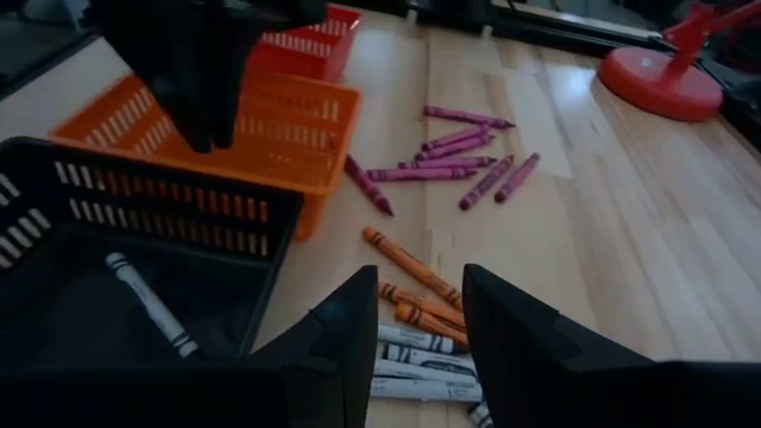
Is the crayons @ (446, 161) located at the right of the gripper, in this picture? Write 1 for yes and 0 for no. 1
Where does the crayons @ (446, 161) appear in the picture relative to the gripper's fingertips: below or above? In the picture, the crayons @ (446, 161) is above the gripper's fingertips.
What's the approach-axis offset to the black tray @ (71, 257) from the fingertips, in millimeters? Roughly 94 mm ahead of the tips.
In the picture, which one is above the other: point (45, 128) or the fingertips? Point (45, 128) appears above the fingertips in the picture.
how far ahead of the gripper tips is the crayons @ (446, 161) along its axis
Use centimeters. 22.0 cm in the pointing direction.
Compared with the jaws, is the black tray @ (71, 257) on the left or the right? It's left for the black tray @ (71, 257).
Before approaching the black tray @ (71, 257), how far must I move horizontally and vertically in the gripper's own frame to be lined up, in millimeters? Shift 184 mm to the left and 41 mm down.
